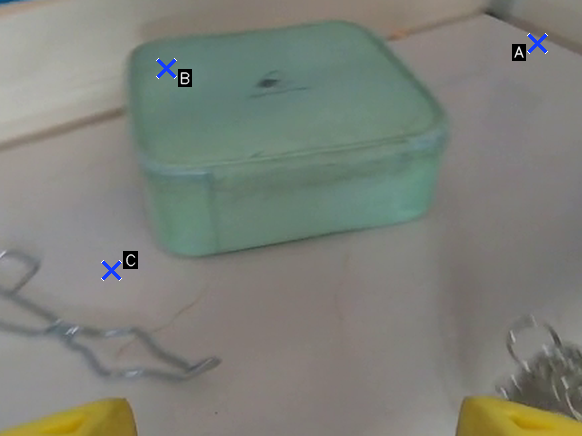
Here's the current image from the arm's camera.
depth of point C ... 417 millimetres
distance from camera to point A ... 753 millimetres
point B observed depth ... 476 millimetres
